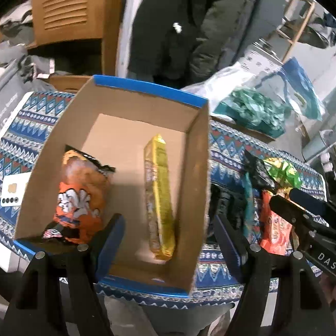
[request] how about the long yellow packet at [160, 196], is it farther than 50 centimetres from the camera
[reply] No.
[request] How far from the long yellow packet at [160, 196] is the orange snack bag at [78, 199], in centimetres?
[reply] 12.2 centimetres.
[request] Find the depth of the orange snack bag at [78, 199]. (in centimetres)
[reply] 18.5 centimetres.
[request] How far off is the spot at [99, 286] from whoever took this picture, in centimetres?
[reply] 18.7 centimetres.
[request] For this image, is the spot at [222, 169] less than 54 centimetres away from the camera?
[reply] Yes.
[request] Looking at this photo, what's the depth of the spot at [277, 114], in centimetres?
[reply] 43.3 centimetres.
